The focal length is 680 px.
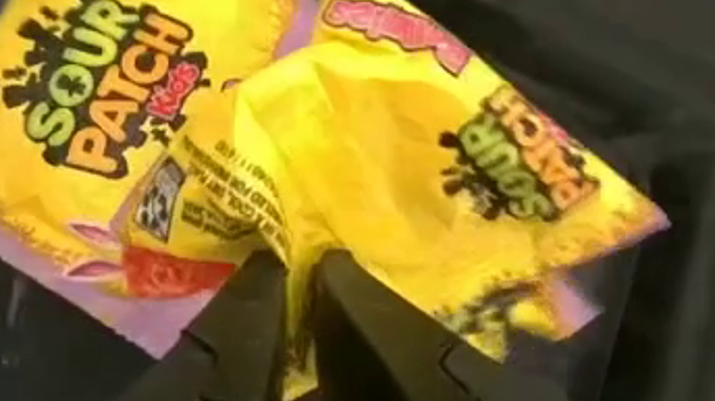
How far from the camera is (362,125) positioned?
11.3 centimetres

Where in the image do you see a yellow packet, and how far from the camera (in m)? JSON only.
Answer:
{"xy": [443, 177], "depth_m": 0.120}

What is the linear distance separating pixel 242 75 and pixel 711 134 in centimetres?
13.2

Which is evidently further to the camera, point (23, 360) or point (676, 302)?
point (676, 302)

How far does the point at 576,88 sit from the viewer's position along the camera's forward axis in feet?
0.605

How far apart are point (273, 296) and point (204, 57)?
2.46 inches

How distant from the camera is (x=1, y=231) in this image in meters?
0.121

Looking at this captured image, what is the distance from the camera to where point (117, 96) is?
12.6 centimetres

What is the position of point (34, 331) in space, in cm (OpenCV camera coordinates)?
(-6.8, 2.8, 13.5)

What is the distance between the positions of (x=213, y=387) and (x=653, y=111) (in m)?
0.161

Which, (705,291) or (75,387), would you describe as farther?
(705,291)

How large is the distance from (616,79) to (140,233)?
5.14 inches

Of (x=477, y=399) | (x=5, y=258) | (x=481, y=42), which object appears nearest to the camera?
(x=477, y=399)

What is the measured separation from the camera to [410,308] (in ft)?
0.281

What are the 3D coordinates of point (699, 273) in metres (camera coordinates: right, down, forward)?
(0.083, 0.017, 0.184)

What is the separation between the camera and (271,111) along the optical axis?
0.105 meters

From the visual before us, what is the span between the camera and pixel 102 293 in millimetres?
122

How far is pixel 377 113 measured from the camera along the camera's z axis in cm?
11.4
